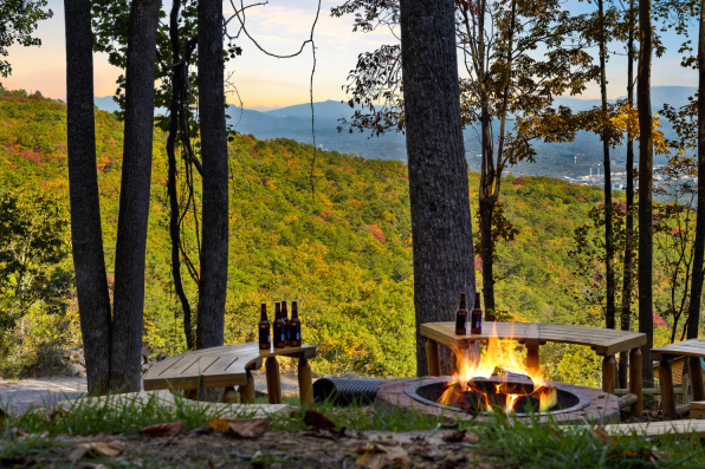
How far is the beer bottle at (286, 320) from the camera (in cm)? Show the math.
Opposite edges: (285, 300), (286, 346)
Physical size ≈ 27.6 cm
Size in pixels = √((286 − 285)² + (346 − 300)²) = 46 px
Focal length ≈ 560 px
Depth = focal length × physical size ÷ size in pixels = 560 × 27.6 ÷ 46 = 336.0 cm
